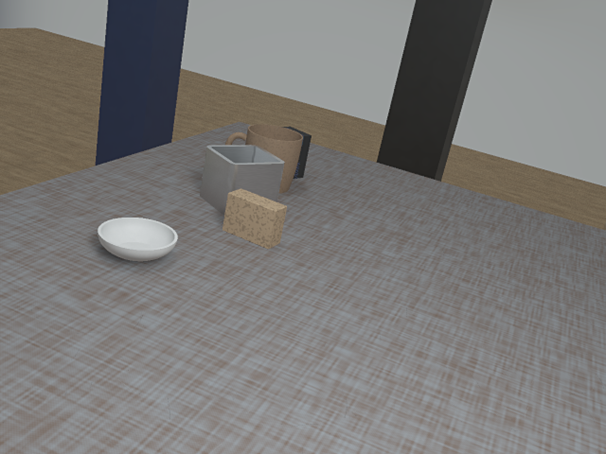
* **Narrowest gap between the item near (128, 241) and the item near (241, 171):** 14.0 centimetres
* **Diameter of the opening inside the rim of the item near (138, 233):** 8.2 centimetres
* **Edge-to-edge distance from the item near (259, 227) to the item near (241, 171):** 3.2 centimetres
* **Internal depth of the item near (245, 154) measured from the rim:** 6.9 centimetres
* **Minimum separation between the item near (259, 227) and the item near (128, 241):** 9.5 centimetres
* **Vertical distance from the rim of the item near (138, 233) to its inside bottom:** 2.2 centimetres
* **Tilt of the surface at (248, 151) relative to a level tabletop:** 88°
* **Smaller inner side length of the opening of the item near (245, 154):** 6.9 centimetres
